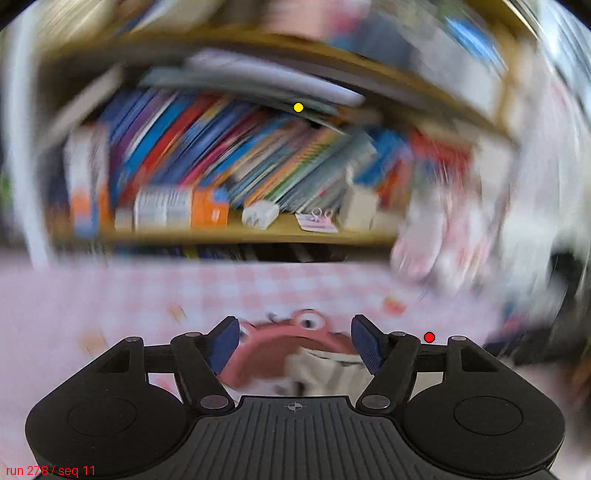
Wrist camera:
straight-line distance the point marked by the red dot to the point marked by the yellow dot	15.0 inches
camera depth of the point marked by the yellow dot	14.0 inches
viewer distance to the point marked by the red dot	13.9 inches
